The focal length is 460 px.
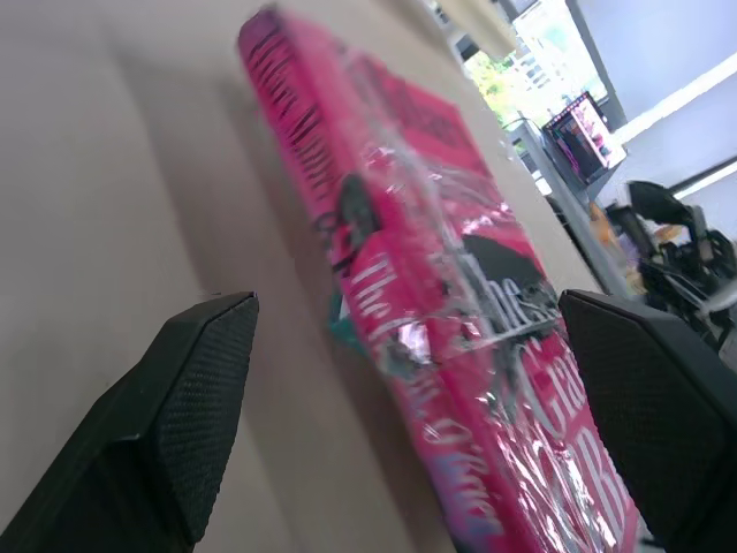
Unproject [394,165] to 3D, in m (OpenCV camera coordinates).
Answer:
(0.010, -0.044, 0.172)

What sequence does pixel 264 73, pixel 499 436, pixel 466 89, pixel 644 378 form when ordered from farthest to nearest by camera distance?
pixel 466 89 > pixel 264 73 > pixel 499 436 > pixel 644 378

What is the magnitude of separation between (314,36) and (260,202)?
69mm

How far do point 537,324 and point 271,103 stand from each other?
14.0cm

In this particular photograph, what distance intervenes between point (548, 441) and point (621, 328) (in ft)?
0.293

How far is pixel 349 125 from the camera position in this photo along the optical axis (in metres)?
0.163

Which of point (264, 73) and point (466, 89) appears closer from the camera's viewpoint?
point (264, 73)

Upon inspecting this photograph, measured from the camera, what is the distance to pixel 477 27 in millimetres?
594

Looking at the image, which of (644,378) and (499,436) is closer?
(644,378)

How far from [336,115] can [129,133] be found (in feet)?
0.228

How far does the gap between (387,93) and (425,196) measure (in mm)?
62

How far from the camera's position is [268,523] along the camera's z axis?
11.7 cm

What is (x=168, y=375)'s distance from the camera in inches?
2.56

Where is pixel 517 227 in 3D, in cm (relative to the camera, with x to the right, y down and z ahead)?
(7.9, -2.8, 24.0)

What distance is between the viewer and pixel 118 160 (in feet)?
0.458

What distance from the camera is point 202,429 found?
71 mm

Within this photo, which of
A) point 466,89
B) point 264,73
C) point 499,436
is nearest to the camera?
point 499,436

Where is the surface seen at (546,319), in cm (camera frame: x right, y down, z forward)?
(8.0, 1.8, 20.5)

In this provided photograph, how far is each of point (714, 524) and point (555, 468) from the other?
0.094 meters

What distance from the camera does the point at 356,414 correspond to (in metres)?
0.165

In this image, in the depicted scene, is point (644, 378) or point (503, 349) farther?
point (503, 349)

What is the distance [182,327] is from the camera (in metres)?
0.075

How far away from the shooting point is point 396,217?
0.151 metres
